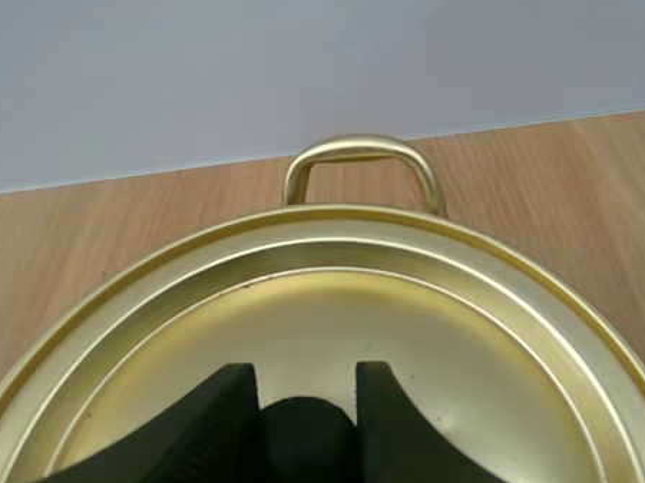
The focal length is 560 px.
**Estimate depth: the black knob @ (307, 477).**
The black knob @ (307, 477) has a depth from the camera of 10.3 centimetres.

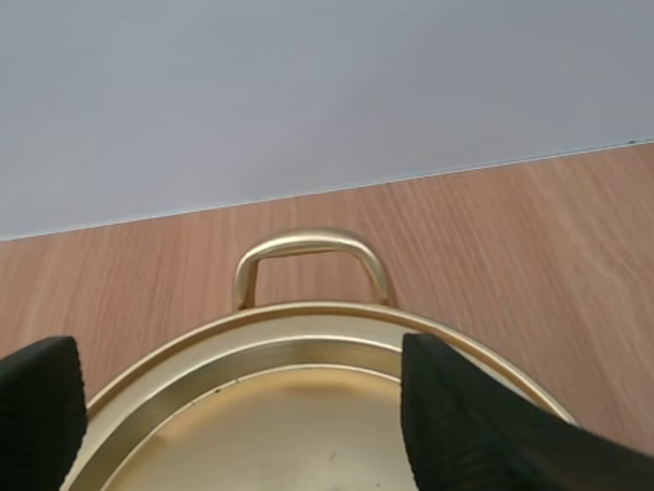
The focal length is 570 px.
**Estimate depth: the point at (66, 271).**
The point at (66, 271) has a depth from the camera of 32.1 centimetres.

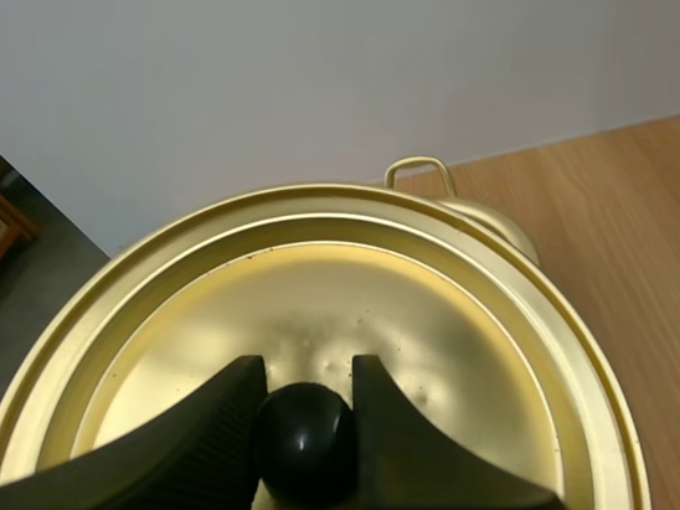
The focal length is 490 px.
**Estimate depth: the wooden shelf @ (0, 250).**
The wooden shelf @ (0, 250) has a depth from the camera of 219.0 centimetres.

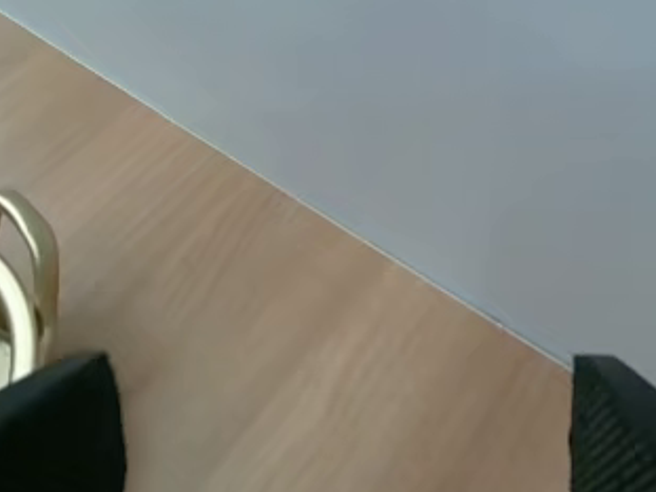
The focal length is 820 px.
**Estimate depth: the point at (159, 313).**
The point at (159, 313) has a depth from the camera of 43.3 centimetres.

